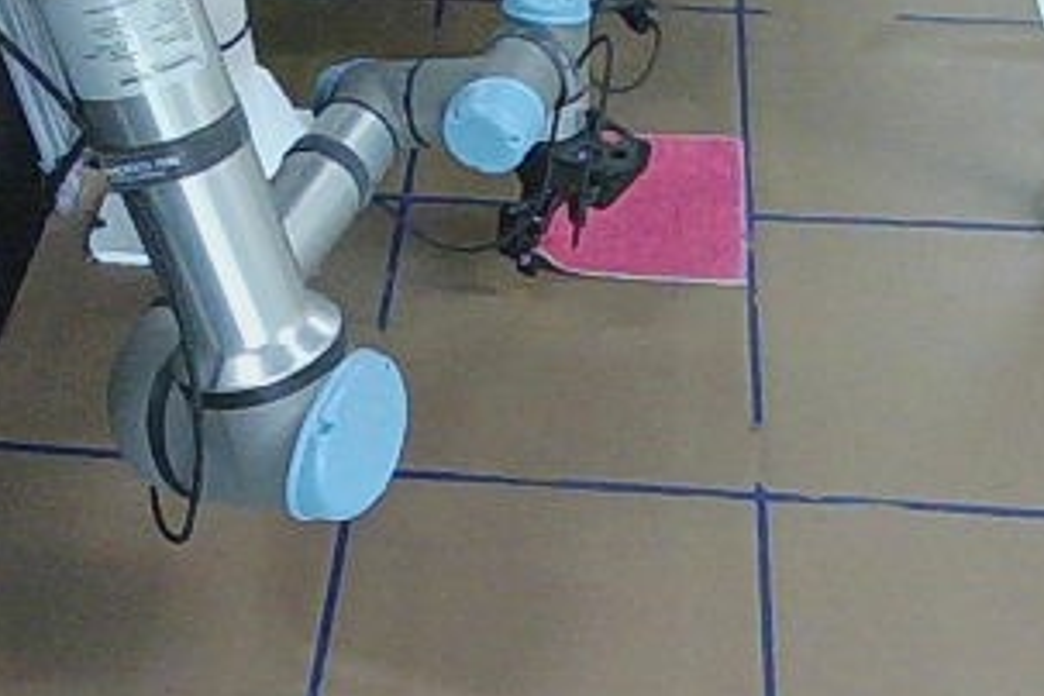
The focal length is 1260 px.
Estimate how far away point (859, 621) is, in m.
1.16
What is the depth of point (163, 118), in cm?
71.8
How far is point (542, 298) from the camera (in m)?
1.39
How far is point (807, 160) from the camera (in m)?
1.51
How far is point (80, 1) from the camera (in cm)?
66.0
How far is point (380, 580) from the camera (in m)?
1.18
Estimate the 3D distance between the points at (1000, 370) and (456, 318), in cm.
57.9
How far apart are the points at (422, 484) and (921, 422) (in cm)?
51.0
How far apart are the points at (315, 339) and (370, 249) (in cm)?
64.9
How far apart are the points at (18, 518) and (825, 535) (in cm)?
77.5
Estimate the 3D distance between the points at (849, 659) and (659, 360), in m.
0.39
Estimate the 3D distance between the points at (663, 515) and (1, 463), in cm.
65.6
